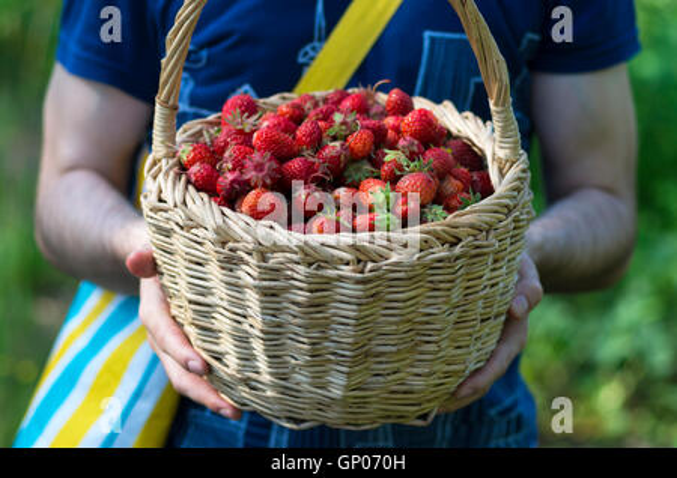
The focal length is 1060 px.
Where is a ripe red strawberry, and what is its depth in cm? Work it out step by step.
Position in the image: (375, 223)
Edges: (354, 223), (399, 221)
Span in the image = √((399 − 354)² + (223 − 221)²) = 45 px
Actual span ≈ 3.4 cm
Depth = focal length × actual span / span in the image = 1060 × 3.4 / 45 = 80.1 cm
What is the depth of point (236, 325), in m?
0.824
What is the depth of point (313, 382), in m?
0.833
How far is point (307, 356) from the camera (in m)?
0.816
